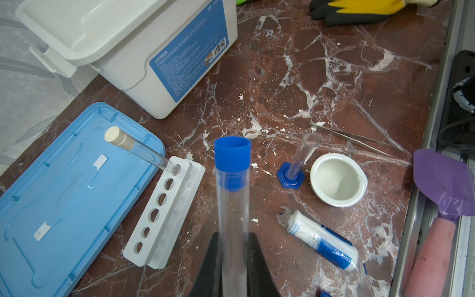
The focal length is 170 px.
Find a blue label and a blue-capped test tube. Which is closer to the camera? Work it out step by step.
Blue label: at (178, 65), depth ≈ 30.4 cm
Blue-capped test tube: at (231, 146), depth ≈ 6.9 cm
Comparison: 6.9 < 30.4
Closer: blue-capped test tube
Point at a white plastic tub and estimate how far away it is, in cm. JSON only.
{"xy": [152, 44], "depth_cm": 24.7}
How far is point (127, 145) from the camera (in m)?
0.166
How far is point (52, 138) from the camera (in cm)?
38.7
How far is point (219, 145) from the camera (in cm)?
6.6
